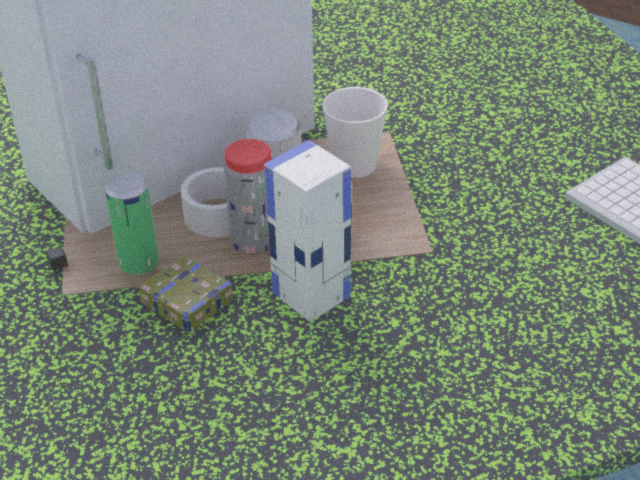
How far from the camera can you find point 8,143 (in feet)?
5.422

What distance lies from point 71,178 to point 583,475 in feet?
2.431

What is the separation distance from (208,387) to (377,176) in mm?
455

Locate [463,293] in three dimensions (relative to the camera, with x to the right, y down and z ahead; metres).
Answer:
(0.183, 0.068, 1.383)

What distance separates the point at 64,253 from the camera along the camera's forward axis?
1.419 metres

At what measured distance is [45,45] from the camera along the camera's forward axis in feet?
4.255

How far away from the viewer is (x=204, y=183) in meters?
1.514

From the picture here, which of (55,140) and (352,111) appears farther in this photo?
(352,111)

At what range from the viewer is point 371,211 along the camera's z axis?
4.952ft

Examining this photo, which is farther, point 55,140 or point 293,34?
point 293,34

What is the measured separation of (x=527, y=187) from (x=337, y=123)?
11.38 inches

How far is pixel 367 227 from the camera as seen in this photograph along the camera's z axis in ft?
4.865

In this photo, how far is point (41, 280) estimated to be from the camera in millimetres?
1415

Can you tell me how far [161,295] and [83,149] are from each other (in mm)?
220

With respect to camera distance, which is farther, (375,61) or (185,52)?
(375,61)

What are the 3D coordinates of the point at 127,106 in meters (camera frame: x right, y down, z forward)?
(-0.249, -0.173, 1.406)

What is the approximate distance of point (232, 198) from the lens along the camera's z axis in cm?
138.5
